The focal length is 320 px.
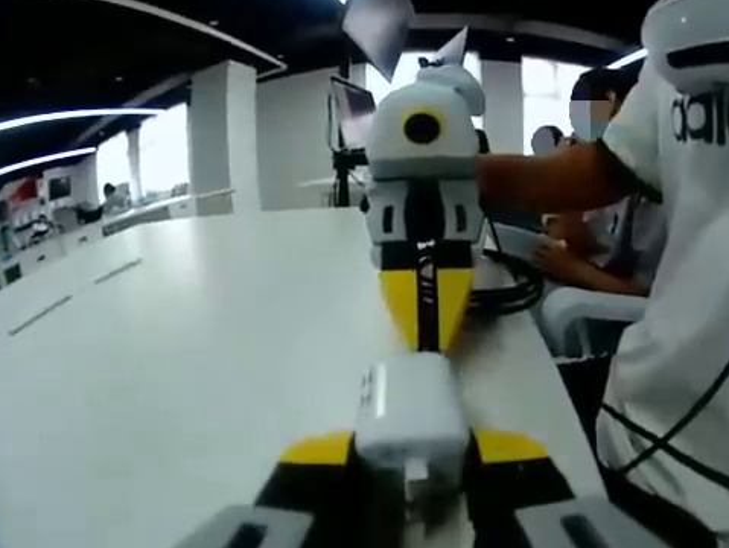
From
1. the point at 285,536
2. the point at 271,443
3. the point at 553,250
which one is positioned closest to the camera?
the point at 285,536

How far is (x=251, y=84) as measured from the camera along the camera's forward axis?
4.042 metres

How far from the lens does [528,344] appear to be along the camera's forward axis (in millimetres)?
180

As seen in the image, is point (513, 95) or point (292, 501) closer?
point (292, 501)

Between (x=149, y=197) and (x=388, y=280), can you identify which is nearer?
(x=388, y=280)

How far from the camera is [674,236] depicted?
189 mm

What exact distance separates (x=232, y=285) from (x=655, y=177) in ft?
1.622

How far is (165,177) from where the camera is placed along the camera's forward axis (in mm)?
4700

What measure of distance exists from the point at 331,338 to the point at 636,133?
391 millimetres

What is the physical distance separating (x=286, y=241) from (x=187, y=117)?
5439mm

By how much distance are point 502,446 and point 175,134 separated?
604.1 cm

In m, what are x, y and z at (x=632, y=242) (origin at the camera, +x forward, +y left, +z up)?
(0.495, -0.556, 0.072)

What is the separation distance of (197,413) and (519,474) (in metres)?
0.152

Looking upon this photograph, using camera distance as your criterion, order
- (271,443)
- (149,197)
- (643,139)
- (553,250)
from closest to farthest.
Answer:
1. (271,443)
2. (643,139)
3. (553,250)
4. (149,197)

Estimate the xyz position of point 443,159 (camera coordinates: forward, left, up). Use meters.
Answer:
(0.199, -0.051, 0.077)

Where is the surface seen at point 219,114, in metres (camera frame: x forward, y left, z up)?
(3.720, 2.068, 2.176)

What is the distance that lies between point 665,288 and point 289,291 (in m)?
0.363

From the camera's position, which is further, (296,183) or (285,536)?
(296,183)

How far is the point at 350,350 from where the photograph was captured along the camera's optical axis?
7.65 inches

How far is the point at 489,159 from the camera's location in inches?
13.00

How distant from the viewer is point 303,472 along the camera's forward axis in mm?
79

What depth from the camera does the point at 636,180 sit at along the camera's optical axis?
0.267 metres

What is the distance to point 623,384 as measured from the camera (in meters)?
0.227
